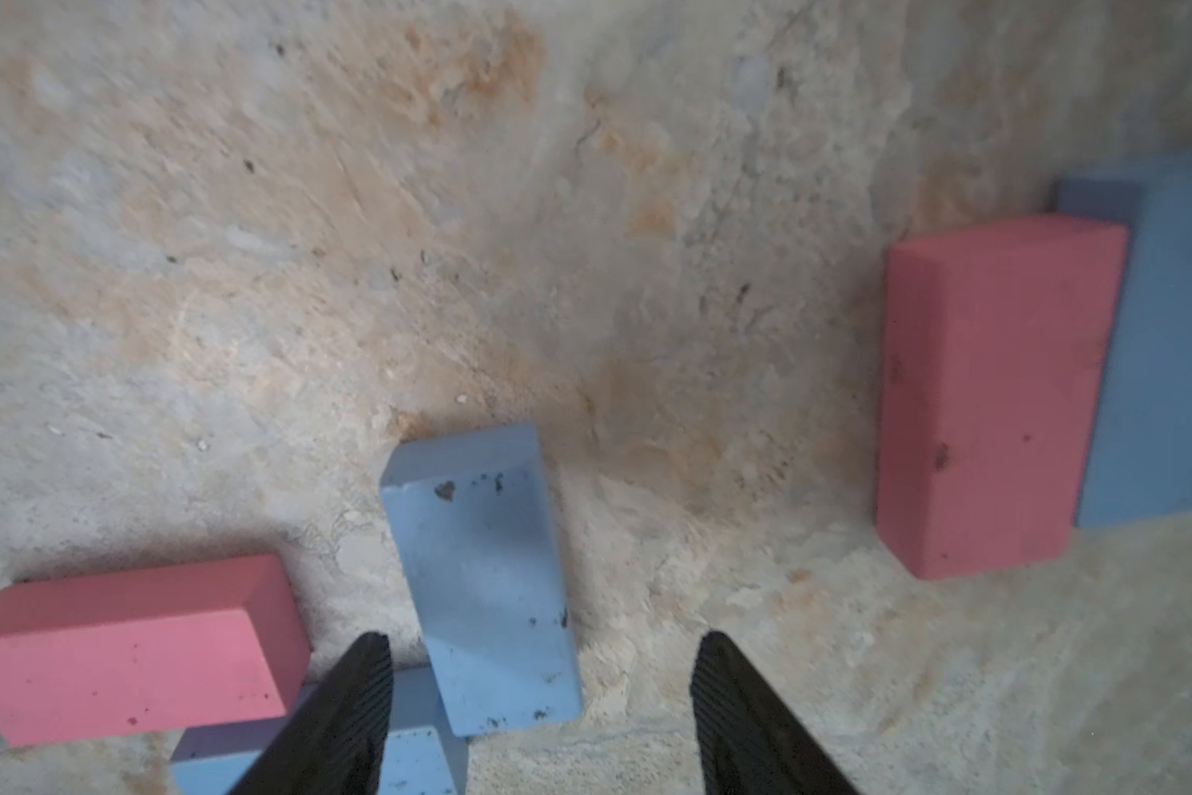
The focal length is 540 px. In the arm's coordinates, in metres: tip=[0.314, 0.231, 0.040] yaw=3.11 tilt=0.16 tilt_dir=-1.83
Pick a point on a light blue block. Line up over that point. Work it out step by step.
Light blue block: at (482, 582)
Where the gripper would land: (538, 601)
Error right in the image ≈ -0.010 m
Error up in the image ≈ 0.005 m
Image right, in the arm's axes = (cos(yaw), sin(yaw)) = (cos(3.11), sin(3.11)) = (-1.000, 0.032)
Image up, in the arm's axes = (-sin(yaw), cos(yaw)) = (-0.032, -1.000)
Move = error right × image right + error up × image up = -0.010 × (-1.000, 0.032) + 0.005 × (-0.032, -1.000) = (0.010, -0.005) m
Goal = tip + move = (0.314, 0.231) + (0.010, -0.005) = (0.324, 0.226) m
Length of the move = √(0.010² + (-0.005)²) = 0.011 m
Already lined up (within 0.02 m)? 0.011 < 0.02, so yes
